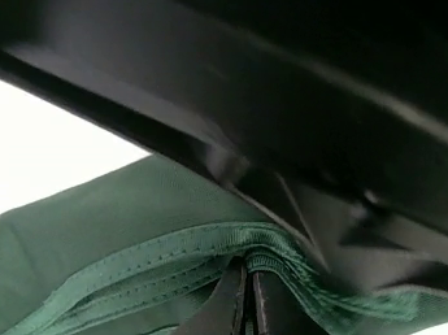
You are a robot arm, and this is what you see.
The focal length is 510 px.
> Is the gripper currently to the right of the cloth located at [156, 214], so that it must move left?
yes
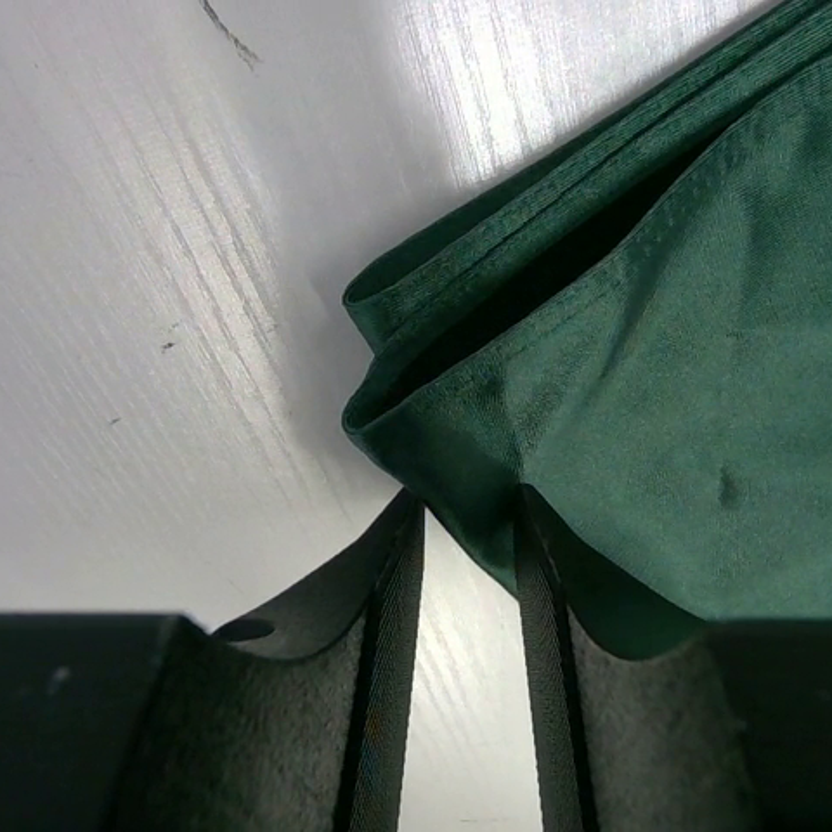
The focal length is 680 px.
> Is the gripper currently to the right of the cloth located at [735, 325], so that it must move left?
no
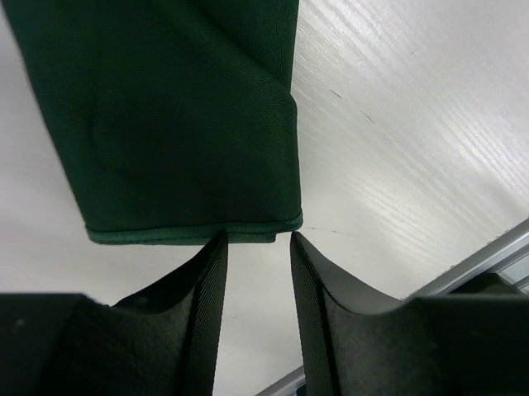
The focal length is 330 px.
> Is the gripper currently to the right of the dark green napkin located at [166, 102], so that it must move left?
yes
